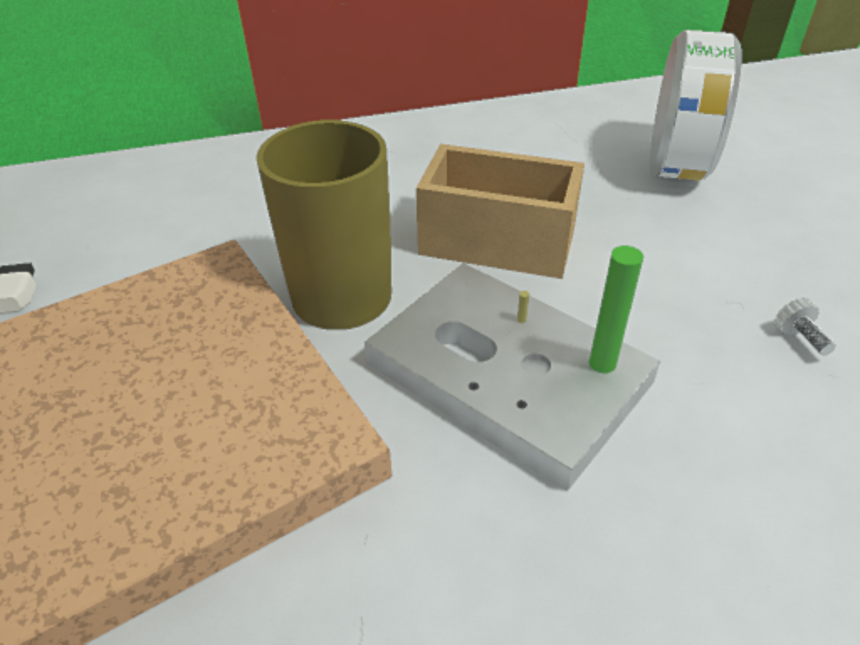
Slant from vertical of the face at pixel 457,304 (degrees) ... 90
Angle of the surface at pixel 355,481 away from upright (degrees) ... 0
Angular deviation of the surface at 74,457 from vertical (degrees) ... 90
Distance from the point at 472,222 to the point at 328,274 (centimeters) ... 8.8
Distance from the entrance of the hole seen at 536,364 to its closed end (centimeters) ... 0.3
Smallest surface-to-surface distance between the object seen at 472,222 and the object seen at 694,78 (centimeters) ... 5.9
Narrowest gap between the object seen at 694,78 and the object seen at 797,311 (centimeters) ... 10.6
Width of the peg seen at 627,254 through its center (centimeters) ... 1.2
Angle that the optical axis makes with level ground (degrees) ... 44
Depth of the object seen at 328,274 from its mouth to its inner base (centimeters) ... 8.2
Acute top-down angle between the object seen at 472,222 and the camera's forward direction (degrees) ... 73
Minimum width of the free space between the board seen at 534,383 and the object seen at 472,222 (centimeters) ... 1.8
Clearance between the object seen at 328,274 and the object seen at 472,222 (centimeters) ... 2.4
